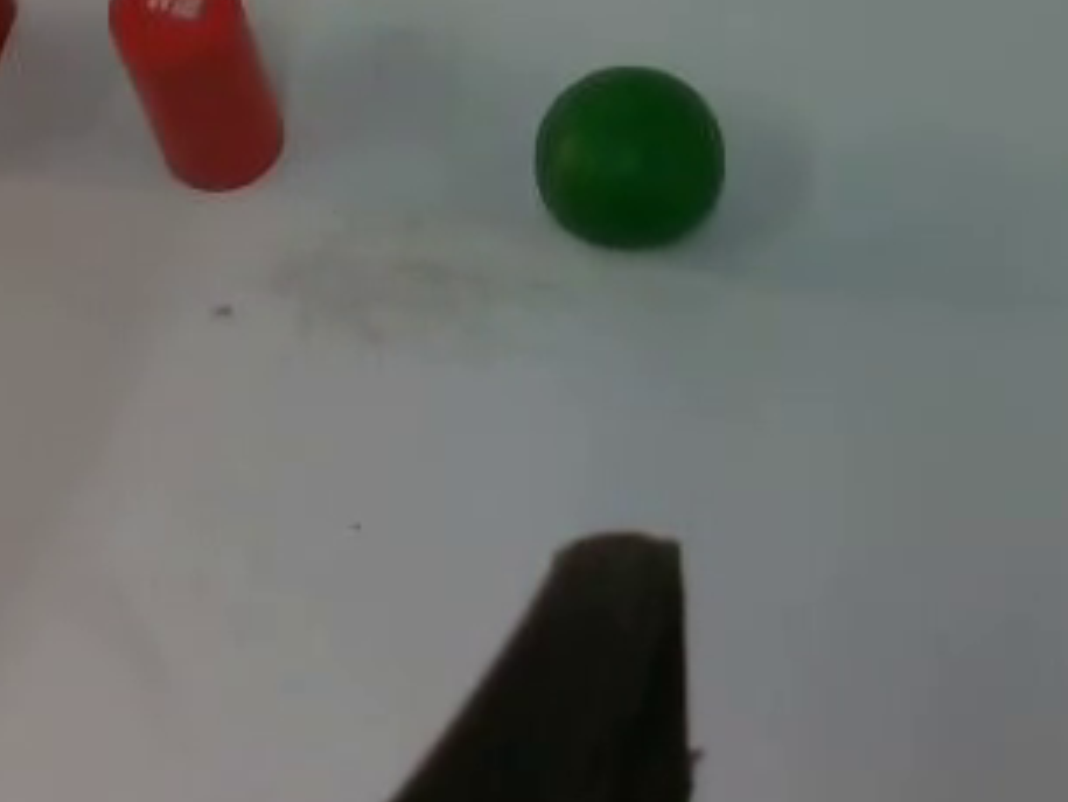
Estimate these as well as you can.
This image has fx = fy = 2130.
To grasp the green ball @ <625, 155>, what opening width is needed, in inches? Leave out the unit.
1.7
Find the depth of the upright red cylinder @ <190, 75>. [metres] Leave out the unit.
0.477
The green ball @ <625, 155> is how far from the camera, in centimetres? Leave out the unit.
48.7
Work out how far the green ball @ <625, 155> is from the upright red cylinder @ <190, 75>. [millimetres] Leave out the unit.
98
